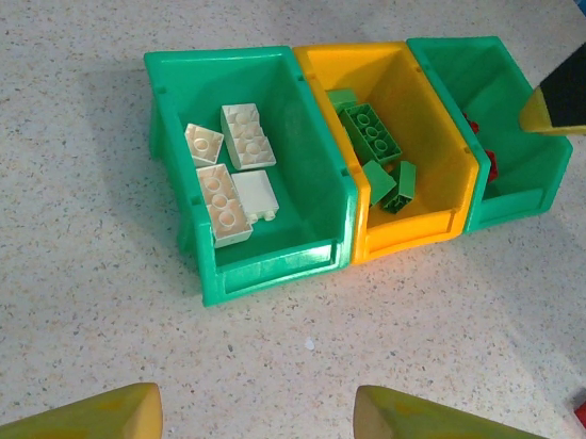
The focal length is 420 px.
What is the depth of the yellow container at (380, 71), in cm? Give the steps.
True span ≈ 18.4 cm
Opposite edges: (368, 43), (423, 244)
Span in pixels = √((423 − 368)² + (244 − 43)²) = 208 px
Depth = focal length × true span / span in pixels = 420 × 18.4 / 208 = 37.2 cm
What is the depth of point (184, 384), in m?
0.291
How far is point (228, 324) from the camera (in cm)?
31.5
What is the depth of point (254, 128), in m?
0.364
